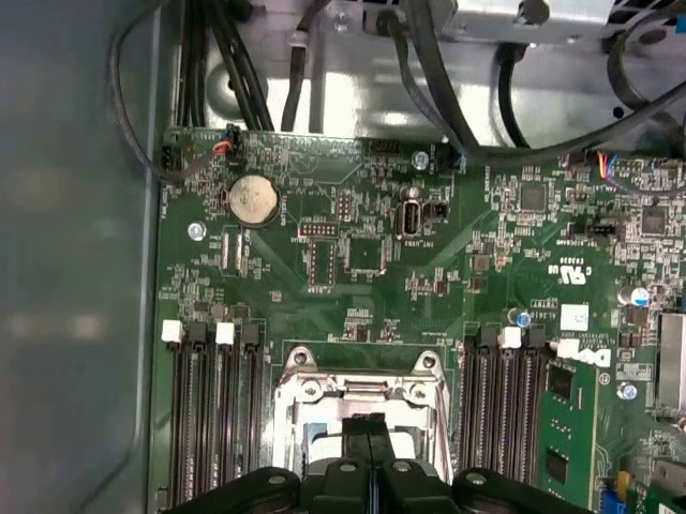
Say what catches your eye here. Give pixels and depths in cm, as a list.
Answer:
- coin battery (254, 198): 17.6 cm
- silvery cover (360, 390): 17.9 cm

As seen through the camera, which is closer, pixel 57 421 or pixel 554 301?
pixel 57 421

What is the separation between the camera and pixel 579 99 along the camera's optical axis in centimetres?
20.4

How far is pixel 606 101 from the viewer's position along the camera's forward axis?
205 millimetres

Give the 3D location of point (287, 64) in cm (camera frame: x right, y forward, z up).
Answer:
(-2.5, 20.0, 9.3)

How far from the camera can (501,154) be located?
178mm

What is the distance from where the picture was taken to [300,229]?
18.3 centimetres

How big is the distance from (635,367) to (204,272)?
0.20 metres

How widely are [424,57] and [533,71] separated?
10.9 centimetres

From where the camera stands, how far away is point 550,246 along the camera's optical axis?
190 millimetres

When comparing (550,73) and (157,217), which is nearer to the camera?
(157,217)

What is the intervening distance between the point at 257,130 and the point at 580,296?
0.16 m

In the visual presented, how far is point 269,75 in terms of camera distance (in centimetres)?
19.9

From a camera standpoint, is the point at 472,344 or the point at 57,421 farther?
the point at 472,344

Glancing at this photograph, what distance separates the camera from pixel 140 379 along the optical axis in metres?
0.17

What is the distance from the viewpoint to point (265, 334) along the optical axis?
7.18 inches

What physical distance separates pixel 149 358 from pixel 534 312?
16.8 cm

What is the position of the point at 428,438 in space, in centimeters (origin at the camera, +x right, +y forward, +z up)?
(3.8, 18.3, -7.6)
